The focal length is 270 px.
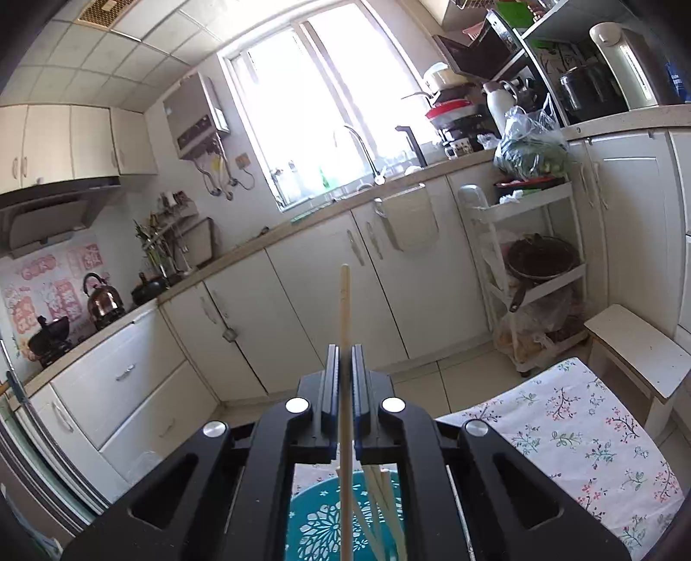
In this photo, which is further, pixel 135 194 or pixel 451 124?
pixel 135 194

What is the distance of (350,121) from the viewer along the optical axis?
4.389 ft

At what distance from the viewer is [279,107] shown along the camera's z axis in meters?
1.340

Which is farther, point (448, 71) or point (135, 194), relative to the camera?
point (135, 194)

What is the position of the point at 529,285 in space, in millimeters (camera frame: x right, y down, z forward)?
(570, -14, 685)

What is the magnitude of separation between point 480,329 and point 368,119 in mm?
1280

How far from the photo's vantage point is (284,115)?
1354 millimetres

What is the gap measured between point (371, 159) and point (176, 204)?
1274mm

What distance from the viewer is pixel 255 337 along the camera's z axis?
1.153 meters

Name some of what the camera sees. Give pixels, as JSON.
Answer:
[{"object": "teal perforated basket", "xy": [328, 522]}]

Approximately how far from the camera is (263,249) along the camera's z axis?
1.014 metres

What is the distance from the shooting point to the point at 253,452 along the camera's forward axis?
2.27 inches

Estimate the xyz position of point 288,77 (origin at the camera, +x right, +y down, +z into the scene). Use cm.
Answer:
(-36.9, -136.1, 127.1)

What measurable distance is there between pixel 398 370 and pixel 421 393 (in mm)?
179

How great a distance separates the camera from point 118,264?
1.366 meters

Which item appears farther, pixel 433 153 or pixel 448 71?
pixel 433 153

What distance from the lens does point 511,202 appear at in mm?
588

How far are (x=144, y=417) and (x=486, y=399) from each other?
1.429 metres
